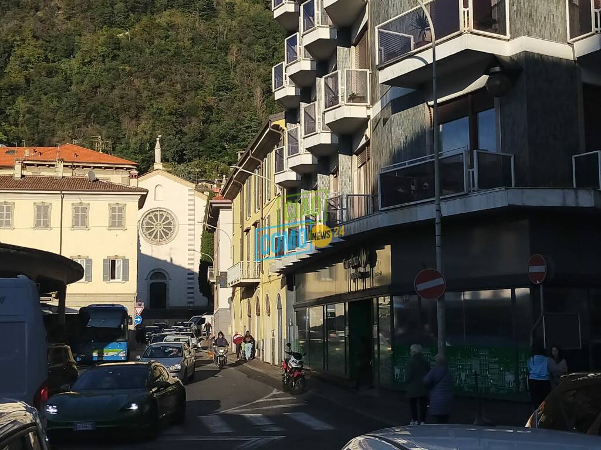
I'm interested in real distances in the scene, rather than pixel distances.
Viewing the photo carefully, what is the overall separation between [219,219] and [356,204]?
42.4 metres

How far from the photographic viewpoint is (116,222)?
64.0m

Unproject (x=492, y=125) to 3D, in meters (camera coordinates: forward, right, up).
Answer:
(18.09, 4.23, 2.20)

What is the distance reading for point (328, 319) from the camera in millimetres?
27766

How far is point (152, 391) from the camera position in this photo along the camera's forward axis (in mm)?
14703

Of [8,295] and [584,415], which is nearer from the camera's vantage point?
[584,415]

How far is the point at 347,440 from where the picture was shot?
554 inches

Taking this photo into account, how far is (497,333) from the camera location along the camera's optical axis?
693 inches

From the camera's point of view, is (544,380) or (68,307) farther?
(68,307)

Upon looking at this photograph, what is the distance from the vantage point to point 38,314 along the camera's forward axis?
1180 centimetres

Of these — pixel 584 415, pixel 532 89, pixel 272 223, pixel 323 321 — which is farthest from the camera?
pixel 272 223

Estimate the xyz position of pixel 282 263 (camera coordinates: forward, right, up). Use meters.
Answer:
(32.25, -0.72, -1.51)

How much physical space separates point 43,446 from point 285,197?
3075 centimetres

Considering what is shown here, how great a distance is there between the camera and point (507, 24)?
17.4 meters

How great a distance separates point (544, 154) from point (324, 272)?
40.9ft

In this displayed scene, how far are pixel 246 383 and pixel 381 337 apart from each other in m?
8.24

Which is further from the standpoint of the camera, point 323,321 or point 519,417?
point 323,321

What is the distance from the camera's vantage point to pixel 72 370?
78.3ft

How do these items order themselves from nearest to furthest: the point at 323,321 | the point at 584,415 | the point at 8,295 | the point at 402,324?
1. the point at 584,415
2. the point at 8,295
3. the point at 402,324
4. the point at 323,321

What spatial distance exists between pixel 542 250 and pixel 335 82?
9144 millimetres

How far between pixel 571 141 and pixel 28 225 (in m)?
53.7

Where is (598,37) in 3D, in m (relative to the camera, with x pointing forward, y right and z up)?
(17.02, 6.16, 3.88)

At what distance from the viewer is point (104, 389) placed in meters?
14.7
